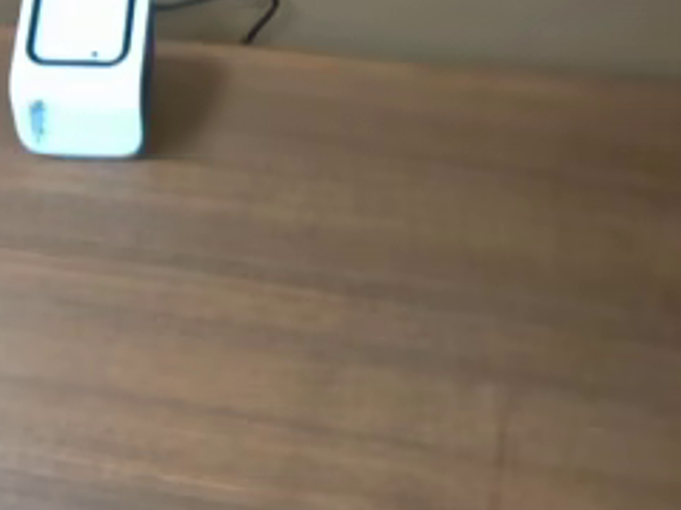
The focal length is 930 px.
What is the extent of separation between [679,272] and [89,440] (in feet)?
1.25

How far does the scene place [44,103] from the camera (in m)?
0.61

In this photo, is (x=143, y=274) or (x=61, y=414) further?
(x=143, y=274)

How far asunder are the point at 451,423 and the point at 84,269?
9.80 inches

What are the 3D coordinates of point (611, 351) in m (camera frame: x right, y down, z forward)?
(0.158, 0.058, 0.567)

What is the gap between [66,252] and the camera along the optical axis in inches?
23.34

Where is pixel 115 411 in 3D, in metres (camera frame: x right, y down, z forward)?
(-0.130, 0.090, 0.517)

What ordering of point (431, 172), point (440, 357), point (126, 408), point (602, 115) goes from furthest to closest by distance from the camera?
point (602, 115) → point (431, 172) → point (440, 357) → point (126, 408)

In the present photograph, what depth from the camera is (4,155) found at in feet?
2.12

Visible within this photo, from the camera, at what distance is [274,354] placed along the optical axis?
0.55 meters

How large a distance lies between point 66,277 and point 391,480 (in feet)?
0.79

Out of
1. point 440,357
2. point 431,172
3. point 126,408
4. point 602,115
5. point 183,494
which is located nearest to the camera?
point 183,494

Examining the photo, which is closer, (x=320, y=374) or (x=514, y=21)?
(x=320, y=374)

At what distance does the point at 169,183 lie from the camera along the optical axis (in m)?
0.64

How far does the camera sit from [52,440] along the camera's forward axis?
503mm

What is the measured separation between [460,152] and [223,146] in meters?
0.17

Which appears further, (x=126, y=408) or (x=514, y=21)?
(x=514, y=21)

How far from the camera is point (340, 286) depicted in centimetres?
58.7

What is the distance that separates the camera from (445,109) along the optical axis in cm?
70.3

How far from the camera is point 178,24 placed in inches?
29.37

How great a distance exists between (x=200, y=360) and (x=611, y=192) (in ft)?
1.01

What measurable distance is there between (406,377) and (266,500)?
0.370ft

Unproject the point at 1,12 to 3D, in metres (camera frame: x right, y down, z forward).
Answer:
(-0.284, -0.202, 0.755)
